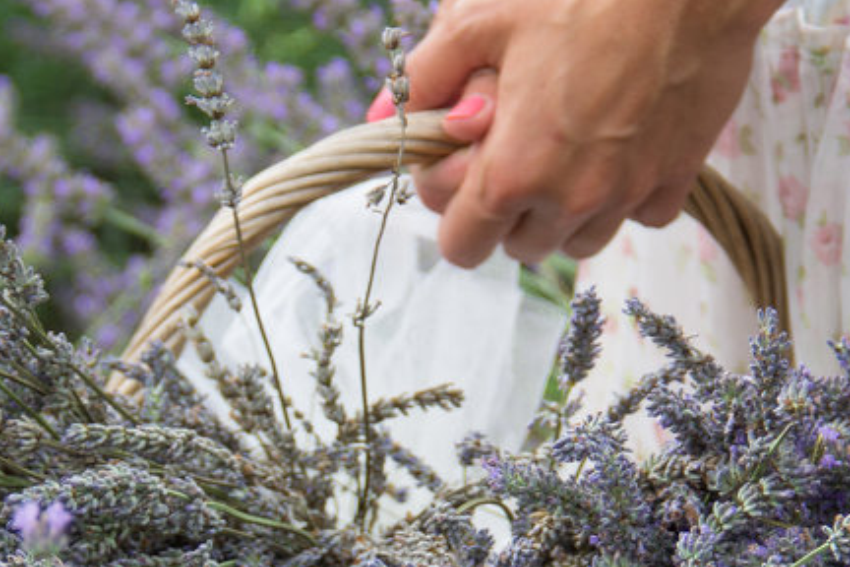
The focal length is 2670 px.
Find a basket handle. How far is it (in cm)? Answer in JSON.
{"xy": [384, 160], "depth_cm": 95.5}
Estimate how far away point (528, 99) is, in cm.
96.3
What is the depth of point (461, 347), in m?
1.188
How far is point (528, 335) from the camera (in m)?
1.186
